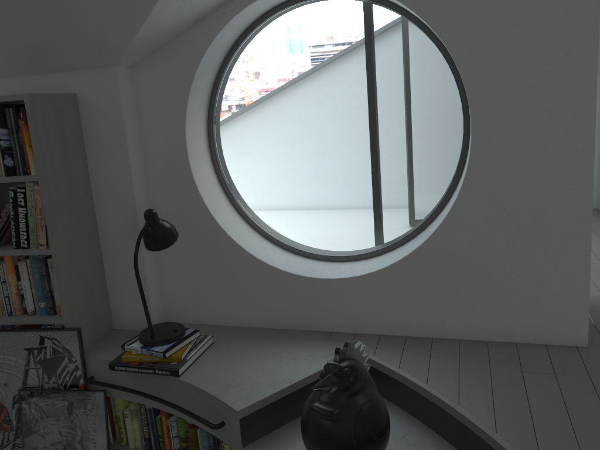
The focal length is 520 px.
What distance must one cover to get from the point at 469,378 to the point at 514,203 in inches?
32.0

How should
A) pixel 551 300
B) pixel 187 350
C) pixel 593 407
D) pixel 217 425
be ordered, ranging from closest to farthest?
pixel 593 407 → pixel 217 425 → pixel 551 300 → pixel 187 350

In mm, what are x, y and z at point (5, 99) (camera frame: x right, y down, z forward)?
(-1419, -528, 2504)

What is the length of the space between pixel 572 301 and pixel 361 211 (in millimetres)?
20430

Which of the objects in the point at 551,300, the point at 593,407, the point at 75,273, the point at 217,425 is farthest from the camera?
the point at 75,273

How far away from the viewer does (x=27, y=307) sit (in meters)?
2.79

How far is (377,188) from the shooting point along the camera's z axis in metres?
20.4

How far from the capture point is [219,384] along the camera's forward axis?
2.35 metres

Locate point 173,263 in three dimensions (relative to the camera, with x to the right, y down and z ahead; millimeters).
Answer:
(-729, 312, 2999)

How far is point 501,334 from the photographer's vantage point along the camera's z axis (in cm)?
253

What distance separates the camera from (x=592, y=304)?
2.87 m

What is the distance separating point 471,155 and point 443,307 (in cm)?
76

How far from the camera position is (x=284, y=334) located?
2.81 meters

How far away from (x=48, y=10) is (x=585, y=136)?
2427 millimetres

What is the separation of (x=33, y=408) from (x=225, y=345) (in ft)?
3.47

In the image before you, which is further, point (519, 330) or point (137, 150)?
point (137, 150)

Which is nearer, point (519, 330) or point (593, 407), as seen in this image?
point (593, 407)

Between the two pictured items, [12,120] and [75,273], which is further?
[75,273]

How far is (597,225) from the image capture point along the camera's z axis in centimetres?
445

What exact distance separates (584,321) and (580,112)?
0.96m

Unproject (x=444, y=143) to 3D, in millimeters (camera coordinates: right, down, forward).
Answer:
(13223, -6003, 47551)

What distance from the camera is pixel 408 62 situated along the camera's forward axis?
3740 centimetres

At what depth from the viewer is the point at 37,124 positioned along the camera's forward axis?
2.52m
